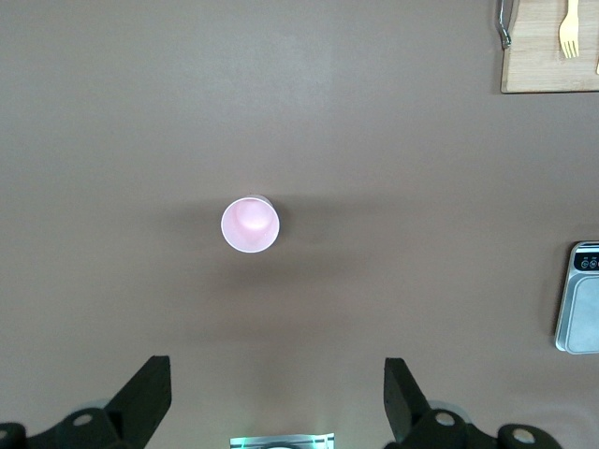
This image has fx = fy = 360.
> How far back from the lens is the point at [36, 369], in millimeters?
The camera is 601mm from the point at [36, 369].
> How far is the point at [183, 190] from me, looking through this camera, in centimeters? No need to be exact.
The camera is 54cm from the point at [183, 190].
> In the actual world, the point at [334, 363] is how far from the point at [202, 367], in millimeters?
Roughly 227mm in a straight line.
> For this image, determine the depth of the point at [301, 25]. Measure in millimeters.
490mm, roughly.
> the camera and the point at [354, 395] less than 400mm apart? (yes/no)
no
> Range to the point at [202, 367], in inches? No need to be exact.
Its depth is about 24in.
